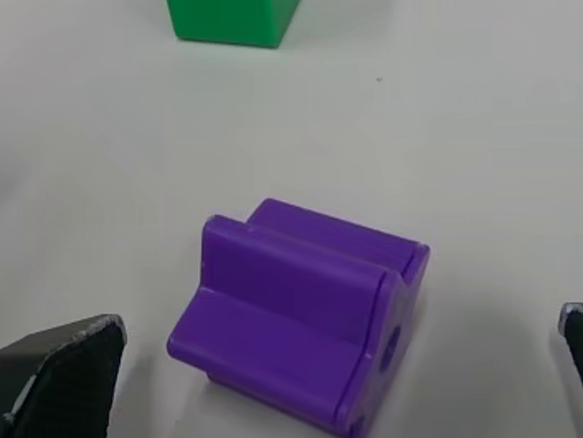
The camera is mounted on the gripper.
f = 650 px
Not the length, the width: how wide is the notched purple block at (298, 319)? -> 34 mm
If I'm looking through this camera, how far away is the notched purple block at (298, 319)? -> 96 mm
